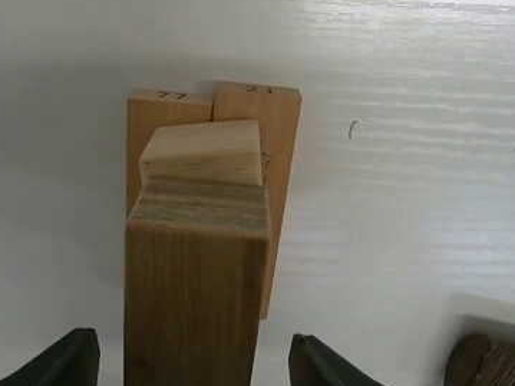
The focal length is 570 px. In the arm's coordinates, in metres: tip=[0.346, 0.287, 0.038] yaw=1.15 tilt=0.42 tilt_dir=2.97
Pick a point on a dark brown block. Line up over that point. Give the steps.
Dark brown block: at (499, 383)
Spot straight below the gripper: (189, 343)
Gap right in the image ≈ 0.102 m
Gap up in the image ≈ -0.038 m
Image right, in the arm's axes = (cos(yaw), sin(yaw)) = (cos(1.15), sin(1.15)) = (0.408, 0.913)
Image up, in the arm's axes = (-sin(yaw), cos(yaw)) = (-0.913, 0.408)
Move = gap right * image right + gap up * image up = 0.102 * (0.408, 0.913) + (-0.038) * (-0.913, 0.408) = (0.076, 0.078) m
Goal = tip + move = (0.346, 0.287) + (0.076, 0.078) = (0.422, 0.365) m
Distance to move = sqrt(0.076^2 + 0.078^2) = 0.109 m
Lined up before moving (within 0.02 m)? 0.109 >= 0.02, so no
